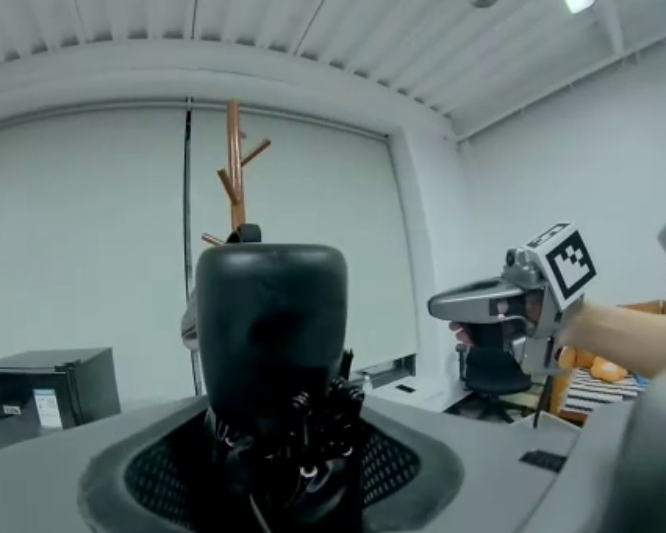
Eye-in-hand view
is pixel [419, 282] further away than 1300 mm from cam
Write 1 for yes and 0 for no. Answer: 1
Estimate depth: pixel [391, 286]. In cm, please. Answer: From the viewpoint of this photo, pixel [391, 286] is 186.2 cm away.
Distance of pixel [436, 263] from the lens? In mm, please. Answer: In camera coordinates, pixel [436, 263] has a depth of 1896 mm.
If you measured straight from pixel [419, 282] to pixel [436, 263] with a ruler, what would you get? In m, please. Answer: Measured point to point, pixel [419, 282] and pixel [436, 263] are 0.202 m apart.
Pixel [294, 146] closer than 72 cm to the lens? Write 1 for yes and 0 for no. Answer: 0
